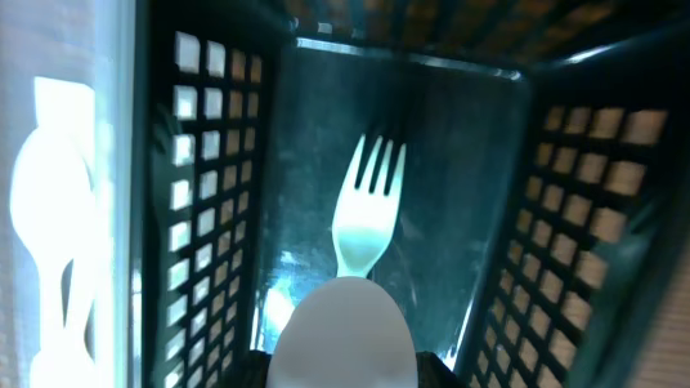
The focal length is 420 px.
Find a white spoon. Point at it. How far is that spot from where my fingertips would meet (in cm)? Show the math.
Where the fingertips would meet: pixel (337, 384), depth ~ 9.5 cm
White spoon: pixel (340, 387), depth ~ 8.8 cm
Forward = object depth - fingertip depth = 8.8 - 9.5 = -0.7 cm
Right of the fingertips ~ 0.1 cm
Down from the fingertips ~ -0.2 cm
Distance = sqrt(forward**2 + right**2 + down**2) = sqrt((-0.7)**2 + 0.1**2 + (-0.2)**2) = 0.7 cm
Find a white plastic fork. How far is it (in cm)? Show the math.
Location: (366, 210)
Edges: (338, 202), (397, 215)
Span in the image = sqrt((397 - 338)**2 + (215 - 202)**2) = 60 px
Actual span ~ 2.6 cm
Distance from the camera = focal length * actual span / span in the image = 420 * 2.6 / 60 = 18.2 cm
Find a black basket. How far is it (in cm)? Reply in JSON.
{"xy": [609, 79], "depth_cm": 11.4}
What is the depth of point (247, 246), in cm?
17.5
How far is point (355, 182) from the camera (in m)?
0.174
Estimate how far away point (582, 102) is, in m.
0.125
